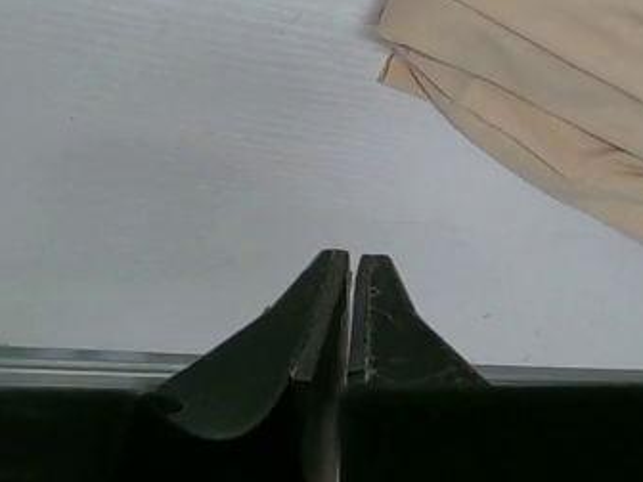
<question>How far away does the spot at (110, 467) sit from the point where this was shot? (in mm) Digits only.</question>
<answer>34</answer>
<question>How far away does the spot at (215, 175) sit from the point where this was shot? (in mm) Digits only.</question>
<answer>367</answer>
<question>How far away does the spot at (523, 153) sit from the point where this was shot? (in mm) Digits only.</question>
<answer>373</answer>
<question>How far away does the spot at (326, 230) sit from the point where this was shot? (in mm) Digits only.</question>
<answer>391</answer>
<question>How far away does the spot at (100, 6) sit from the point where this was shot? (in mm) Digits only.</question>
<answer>319</answer>
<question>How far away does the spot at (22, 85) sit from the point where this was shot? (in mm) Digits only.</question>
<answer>334</answer>
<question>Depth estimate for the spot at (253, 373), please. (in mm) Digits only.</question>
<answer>88</answer>
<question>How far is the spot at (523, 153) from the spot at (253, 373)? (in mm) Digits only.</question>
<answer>311</answer>
